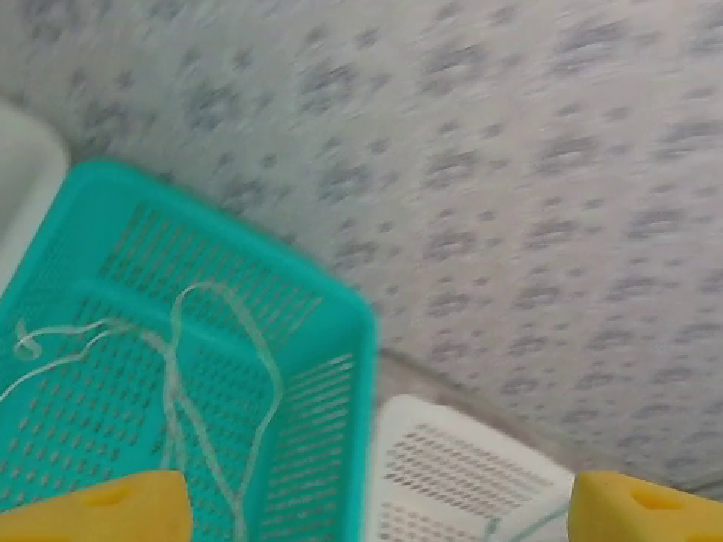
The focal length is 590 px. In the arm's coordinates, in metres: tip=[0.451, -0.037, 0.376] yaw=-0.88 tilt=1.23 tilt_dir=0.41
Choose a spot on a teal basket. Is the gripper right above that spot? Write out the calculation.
Teal basket: pixel (318, 432)
Going straight down, the gripper lands: below the picture
Offset right in the picture ≈ 0.166 m
Offset up in the picture ≈ 0.171 m
Picture right, in the arm's axes = (cos(yaw), sin(yaw)) = (cos(-0.88), sin(-0.88)) = (0.637, -0.771)
Picture up, in the arm's axes = (-sin(yaw), cos(yaw)) = (0.771, 0.637)
Move = offset right · picture right + offset up · picture up = 0.166 · (0.637, -0.771) + 0.171 · (0.771, 0.637) = (0.238, -0.019) m
Goal = tip + move = (0.451, -0.037) + (0.238, -0.019) = (0.689, -0.056) m
Length of the move = √(0.238² + (-0.019)²) = 0.239 m
Lined up (within 0.02 m)? 0.239 ≥ 0.02, so no
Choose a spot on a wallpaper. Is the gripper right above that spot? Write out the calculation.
Wallpaper: pixel (559, 146)
Going straight down, the gripper lands: below the picture
Offset right in the picture ≈ 0.221 m
Offset up in the picture ≈ 0.329 m
Picture right, in the arm's axes = (cos(yaw), sin(yaw)) = (cos(-0.88), sin(-0.88)) = (0.637, -0.771)
Picture up, in the arm's axes = (-sin(yaw), cos(yaw)) = (0.771, 0.637)
Move = offset right · picture right + offset up · picture up = 0.221 · (0.637, -0.771) + 0.329 · (0.771, 0.637) = (0.394, 0.039) m
Goal = tip + move = (0.451, -0.037) + (0.394, 0.039) = (0.845, 0.002) m
Length of the move = √(0.394² + 0.039²) = 0.396 m
Lined up (within 0.02 m)? 0.396 ≥ 0.02, so no
